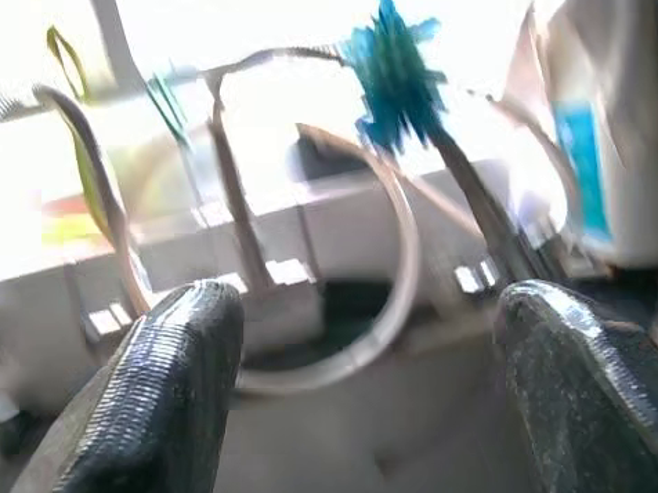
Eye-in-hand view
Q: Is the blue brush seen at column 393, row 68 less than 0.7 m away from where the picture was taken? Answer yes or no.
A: yes
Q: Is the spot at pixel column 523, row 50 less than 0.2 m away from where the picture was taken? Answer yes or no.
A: no
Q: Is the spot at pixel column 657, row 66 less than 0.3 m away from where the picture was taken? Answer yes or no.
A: no
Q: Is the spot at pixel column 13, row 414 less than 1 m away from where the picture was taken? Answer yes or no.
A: yes
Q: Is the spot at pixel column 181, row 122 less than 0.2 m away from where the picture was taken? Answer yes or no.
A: no
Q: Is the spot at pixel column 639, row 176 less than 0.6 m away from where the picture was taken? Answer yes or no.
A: yes
